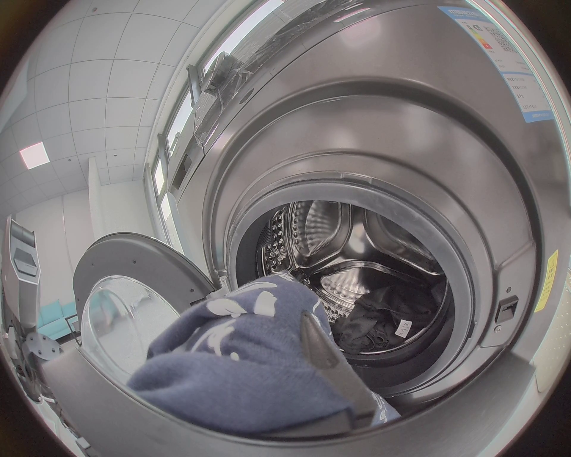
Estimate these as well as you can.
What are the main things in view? A front-loading washing machine with its door open, a blue cloth with a white pattern, a dark garment in the drum, and a tiled ceiling are in view.
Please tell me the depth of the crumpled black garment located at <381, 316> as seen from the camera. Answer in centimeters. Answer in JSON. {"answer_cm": 23}
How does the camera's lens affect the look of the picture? The wide fisheye lens makes straight lines look curved and leaves the corners dark.
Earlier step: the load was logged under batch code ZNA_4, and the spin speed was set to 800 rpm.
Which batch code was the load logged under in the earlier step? The load was logged under batch code ZNA_4.
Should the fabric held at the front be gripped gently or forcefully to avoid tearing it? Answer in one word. Gently
